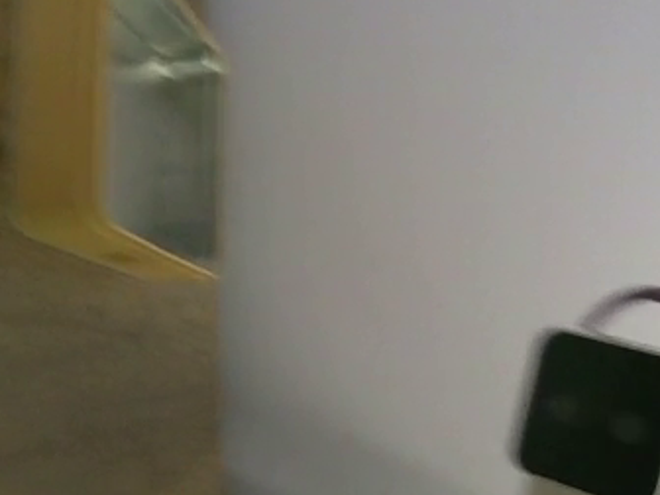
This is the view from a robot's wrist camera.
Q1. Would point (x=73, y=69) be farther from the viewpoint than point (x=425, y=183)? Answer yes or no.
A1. No

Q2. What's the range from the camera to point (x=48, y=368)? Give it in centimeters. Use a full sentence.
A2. The depth of point (x=48, y=368) is 46.3 cm.

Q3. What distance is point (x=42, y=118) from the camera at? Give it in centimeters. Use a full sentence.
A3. By my estimate, point (x=42, y=118) is 44.8 cm from the camera.

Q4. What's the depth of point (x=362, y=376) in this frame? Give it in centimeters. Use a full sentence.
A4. Measured from the camera, point (x=362, y=376) is 75.6 cm away.

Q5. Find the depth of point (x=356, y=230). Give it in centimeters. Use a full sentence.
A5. The depth at point (x=356, y=230) is 76.6 cm.

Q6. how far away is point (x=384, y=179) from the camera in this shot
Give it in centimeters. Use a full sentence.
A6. The depth at point (x=384, y=179) is 76.4 cm.

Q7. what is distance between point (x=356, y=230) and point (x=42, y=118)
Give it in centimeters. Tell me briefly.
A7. Straight-line distance, point (x=356, y=230) to point (x=42, y=118): 37.4 cm.

